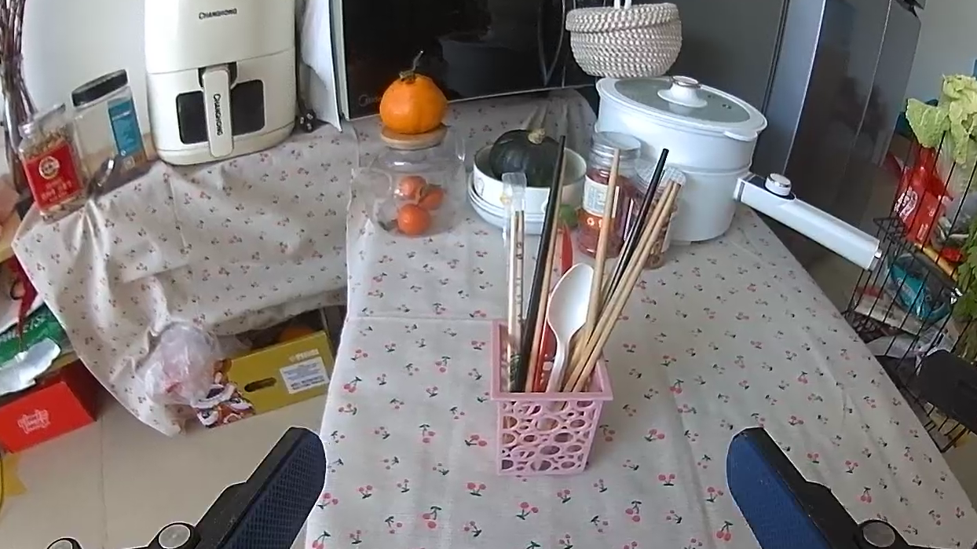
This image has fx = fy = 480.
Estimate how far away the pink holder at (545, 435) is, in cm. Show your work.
Actual size: about 7.8 cm
Edges: (491, 397), (609, 401)
Apparent size = sqrt((609 - 491)^2 + (401 - 397)^2) = 118 px
Distance from the camera = focal length * actual size / apparent size = 480 * 7.8 / 118 = 31.7 cm
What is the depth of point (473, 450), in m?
0.376
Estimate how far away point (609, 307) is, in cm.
31.5
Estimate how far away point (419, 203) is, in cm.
64.1
